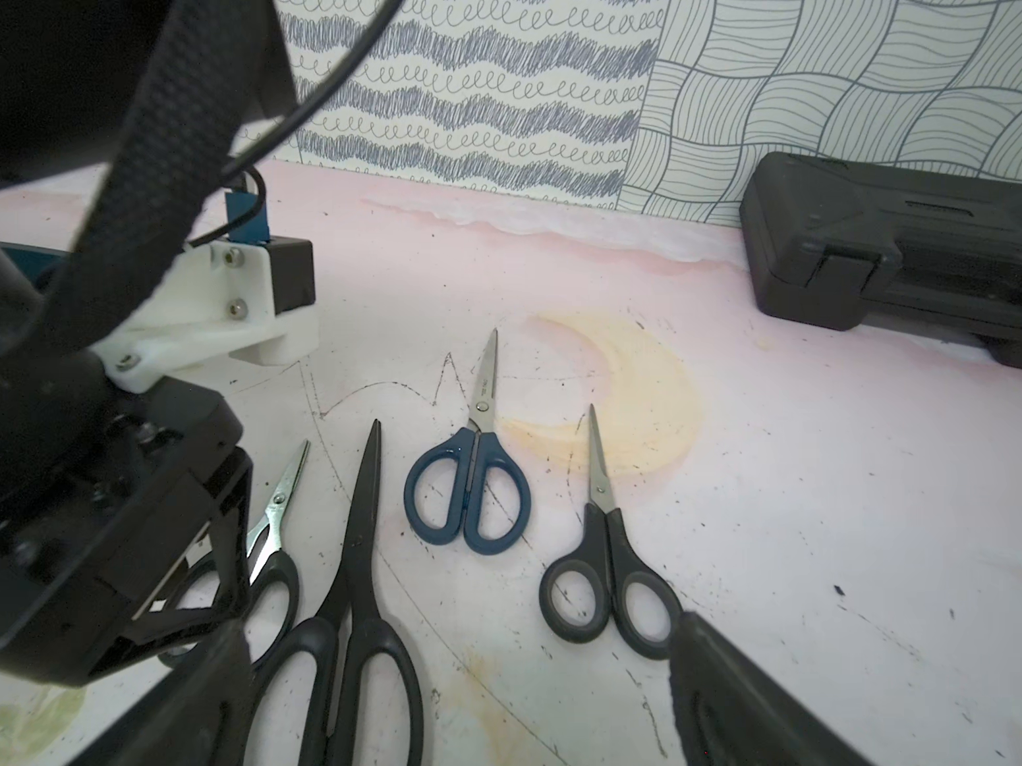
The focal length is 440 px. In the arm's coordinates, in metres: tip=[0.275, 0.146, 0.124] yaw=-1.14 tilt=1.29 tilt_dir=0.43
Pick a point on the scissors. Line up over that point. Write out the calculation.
Scissors: at (472, 446)
Spot straight below the gripper: (451, 755)
Gap right in the image ≈ 0.009 m
Gap up in the image ≈ 0.135 m
Image right, in the arm's axes = (cos(yaw), sin(yaw)) = (cos(-1.14), sin(-1.14)) = (0.418, -0.909)
Image up, in the arm's axes = (-sin(yaw), cos(yaw)) = (0.909, 0.418)
Move = gap right · image right + gap up · image up = 0.009 · (0.418, -0.909) + 0.135 · (0.909, 0.418) = (0.126, 0.048) m
New position = tip + move = (0.275, 0.146) + (0.126, 0.048) = (0.401, 0.194) m
Length of the move = √(0.126² + 0.048²) = 0.135 m
Lined up to begin with (within 0.02 m)? 0.135 ≥ 0.02, so no
